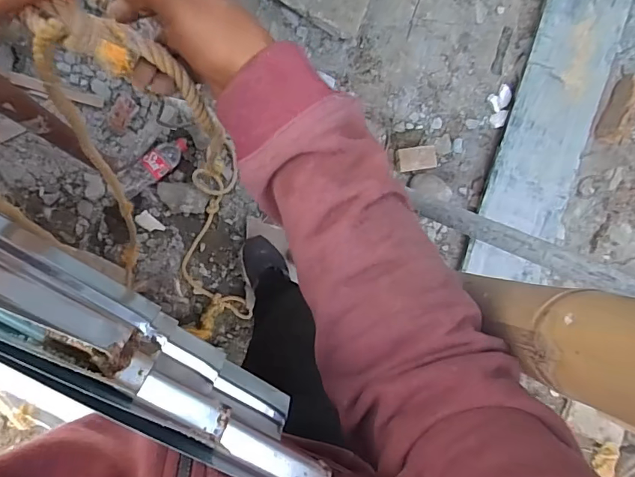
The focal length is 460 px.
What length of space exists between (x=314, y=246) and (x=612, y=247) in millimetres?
1230

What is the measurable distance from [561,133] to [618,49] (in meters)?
0.263

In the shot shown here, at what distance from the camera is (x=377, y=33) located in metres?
1.139

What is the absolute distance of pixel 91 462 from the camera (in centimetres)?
24.2

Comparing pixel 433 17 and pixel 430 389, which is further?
pixel 433 17

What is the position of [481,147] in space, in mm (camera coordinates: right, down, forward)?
(414, -231, 1195)

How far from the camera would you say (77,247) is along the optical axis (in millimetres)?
1096

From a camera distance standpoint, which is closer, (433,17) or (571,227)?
(433,17)

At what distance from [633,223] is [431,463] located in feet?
4.232

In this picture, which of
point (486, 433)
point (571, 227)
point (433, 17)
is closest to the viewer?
point (486, 433)

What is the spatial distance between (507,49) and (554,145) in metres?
0.269

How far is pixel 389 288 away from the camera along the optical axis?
26.0 cm

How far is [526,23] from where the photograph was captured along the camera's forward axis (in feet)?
3.931

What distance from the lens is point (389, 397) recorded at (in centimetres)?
24.7

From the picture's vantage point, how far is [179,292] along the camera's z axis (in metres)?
1.060

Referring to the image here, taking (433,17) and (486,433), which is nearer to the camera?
(486,433)

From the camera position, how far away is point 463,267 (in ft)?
3.819

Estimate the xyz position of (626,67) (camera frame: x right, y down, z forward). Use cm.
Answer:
(77.1, -42.8, 121.2)

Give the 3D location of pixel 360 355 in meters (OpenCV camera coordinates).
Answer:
(0.025, 0.071, 0.277)

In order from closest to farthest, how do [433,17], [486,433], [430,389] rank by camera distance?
[486,433]
[430,389]
[433,17]

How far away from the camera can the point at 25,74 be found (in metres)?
1.025

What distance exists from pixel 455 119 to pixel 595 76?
355 millimetres

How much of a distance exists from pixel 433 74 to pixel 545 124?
303mm
